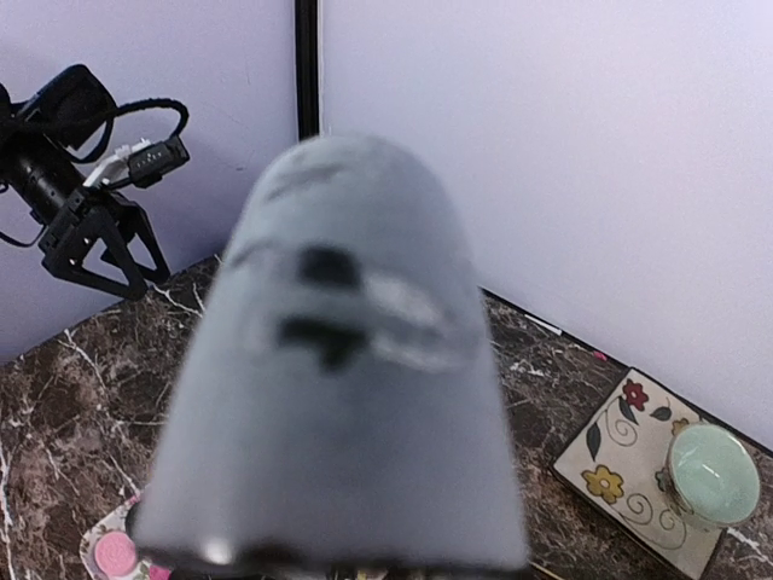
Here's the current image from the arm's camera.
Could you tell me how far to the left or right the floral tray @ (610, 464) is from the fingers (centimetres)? right: 24.4
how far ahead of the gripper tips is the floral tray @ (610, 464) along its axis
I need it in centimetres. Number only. 18.4
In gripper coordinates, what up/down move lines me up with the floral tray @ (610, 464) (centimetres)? down: 23.0
